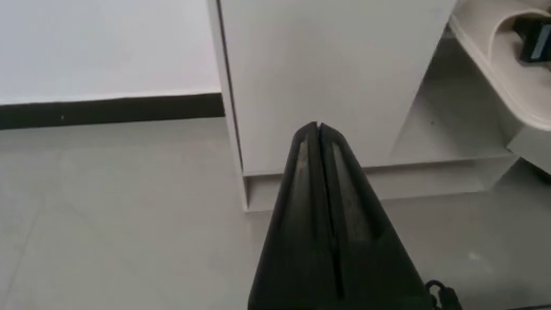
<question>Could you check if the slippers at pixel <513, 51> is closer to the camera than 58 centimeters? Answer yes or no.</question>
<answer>Yes.</answer>
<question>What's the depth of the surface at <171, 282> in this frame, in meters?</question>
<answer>0.443 meters.</answer>
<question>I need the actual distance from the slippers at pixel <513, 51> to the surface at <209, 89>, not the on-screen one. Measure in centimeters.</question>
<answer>40.1 centimeters.</answer>
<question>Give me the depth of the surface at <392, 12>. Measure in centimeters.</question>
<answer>25.3 centimeters.</answer>
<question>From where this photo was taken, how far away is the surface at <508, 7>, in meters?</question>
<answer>0.270 meters.</answer>
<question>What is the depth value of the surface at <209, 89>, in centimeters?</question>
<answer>54.1 centimeters.</answer>
